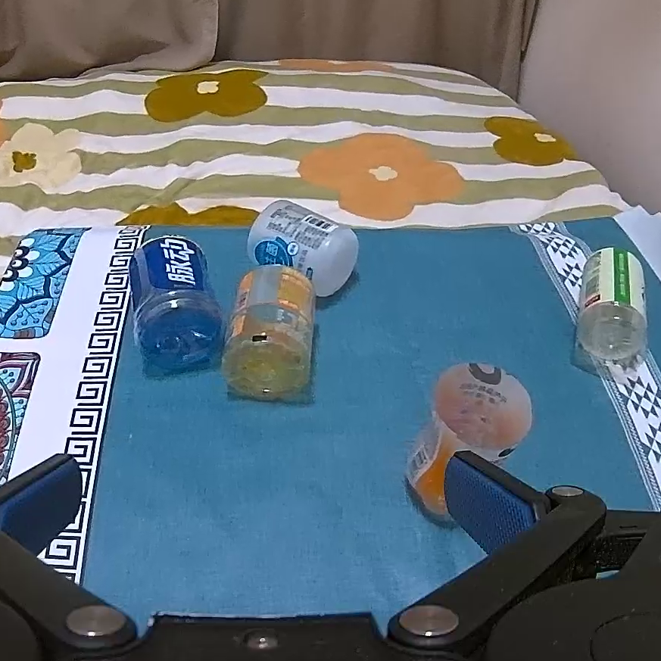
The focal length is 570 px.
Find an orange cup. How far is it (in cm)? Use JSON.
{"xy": [471, 421], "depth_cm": 27.9}
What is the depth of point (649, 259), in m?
0.51
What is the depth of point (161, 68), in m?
1.27
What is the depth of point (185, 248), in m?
0.42
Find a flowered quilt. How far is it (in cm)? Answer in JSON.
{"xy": [198, 137], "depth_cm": 103.0}
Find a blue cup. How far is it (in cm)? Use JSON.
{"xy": [175, 300], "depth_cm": 37.6}
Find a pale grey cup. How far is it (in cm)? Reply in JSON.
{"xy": [304, 247], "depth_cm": 43.2}
